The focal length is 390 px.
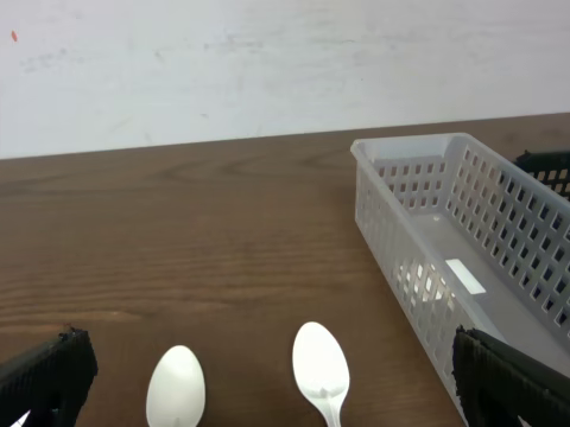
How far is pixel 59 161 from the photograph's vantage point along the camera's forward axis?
1.776 ft

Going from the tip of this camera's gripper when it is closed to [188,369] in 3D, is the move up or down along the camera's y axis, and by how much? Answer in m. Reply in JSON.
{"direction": "down", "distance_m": 0.071}

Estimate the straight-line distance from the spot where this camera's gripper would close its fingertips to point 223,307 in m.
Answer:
0.234

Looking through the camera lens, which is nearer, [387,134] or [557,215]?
[557,215]

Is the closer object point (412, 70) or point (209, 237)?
point (209, 237)

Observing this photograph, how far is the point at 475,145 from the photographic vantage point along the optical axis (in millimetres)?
379

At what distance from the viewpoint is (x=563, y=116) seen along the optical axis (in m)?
0.695

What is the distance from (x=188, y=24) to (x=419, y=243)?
1.371 ft

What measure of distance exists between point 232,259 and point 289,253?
56 mm

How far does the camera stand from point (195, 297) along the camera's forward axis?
1.081ft

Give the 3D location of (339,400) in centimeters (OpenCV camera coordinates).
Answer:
(3.4, 12.0, 24.8)

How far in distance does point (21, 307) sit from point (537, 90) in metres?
0.802

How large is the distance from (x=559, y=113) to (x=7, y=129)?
0.909 metres

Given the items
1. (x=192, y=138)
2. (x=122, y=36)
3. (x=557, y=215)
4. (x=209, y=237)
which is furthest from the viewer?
(x=192, y=138)

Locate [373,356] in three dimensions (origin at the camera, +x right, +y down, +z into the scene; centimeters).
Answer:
(6.5, 10.5, 28.5)

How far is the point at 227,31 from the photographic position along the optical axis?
0.512m

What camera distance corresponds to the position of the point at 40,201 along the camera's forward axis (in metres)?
0.454

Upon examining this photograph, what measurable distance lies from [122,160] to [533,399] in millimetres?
559

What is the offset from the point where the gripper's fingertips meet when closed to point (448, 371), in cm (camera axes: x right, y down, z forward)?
(11.3, 7.1, 16.4)

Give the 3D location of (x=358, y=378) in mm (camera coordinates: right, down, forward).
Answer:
(50, 115, 269)

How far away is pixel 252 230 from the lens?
41.0 cm

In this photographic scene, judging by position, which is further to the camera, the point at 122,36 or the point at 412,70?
the point at 412,70

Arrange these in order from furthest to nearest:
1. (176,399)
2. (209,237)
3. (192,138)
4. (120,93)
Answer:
(192,138), (120,93), (209,237), (176,399)

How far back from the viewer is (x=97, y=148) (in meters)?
0.565

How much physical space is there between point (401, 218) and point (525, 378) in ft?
0.723

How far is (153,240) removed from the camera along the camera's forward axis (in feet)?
1.291

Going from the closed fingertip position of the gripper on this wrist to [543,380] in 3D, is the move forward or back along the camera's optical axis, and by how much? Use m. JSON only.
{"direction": "back", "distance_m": 0.027}
